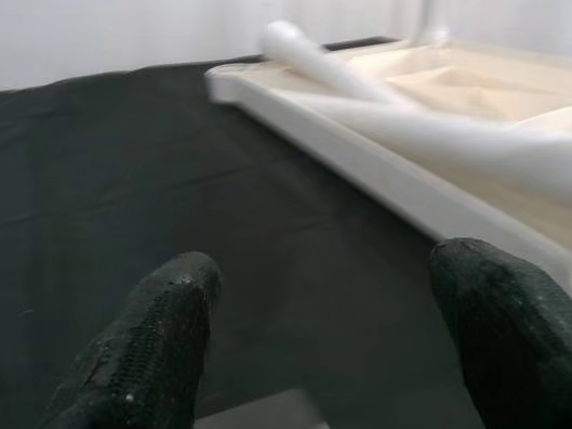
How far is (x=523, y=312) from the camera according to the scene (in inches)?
2.55

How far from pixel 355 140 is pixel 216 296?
0.23m

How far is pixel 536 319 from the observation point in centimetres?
6.3

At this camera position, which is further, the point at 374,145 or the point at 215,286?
the point at 374,145

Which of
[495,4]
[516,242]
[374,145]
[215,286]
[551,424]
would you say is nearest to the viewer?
[551,424]

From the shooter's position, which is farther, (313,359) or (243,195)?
(243,195)

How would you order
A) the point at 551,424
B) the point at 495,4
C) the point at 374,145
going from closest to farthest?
the point at 551,424
the point at 374,145
the point at 495,4

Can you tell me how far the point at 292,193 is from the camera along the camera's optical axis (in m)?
0.33

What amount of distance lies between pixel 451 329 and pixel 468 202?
16.3 centimetres

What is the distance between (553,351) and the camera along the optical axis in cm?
6.0

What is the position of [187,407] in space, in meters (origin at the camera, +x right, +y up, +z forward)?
(-0.016, -0.032, 0.073)

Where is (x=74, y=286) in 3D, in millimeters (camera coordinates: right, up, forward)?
(-125, -42, 262)

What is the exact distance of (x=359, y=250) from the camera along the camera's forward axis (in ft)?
0.90

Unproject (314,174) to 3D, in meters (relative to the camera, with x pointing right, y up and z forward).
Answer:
(0.022, 0.031, 0.350)

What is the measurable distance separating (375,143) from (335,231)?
0.07 meters

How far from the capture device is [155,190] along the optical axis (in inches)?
13.86

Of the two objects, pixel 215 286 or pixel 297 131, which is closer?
pixel 215 286

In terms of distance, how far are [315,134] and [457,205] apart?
146 millimetres

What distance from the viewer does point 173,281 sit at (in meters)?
0.08

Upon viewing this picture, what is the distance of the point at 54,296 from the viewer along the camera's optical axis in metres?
0.26

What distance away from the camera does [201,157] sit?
1.282 feet

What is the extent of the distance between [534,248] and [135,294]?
18.0cm

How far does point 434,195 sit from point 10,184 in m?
0.33
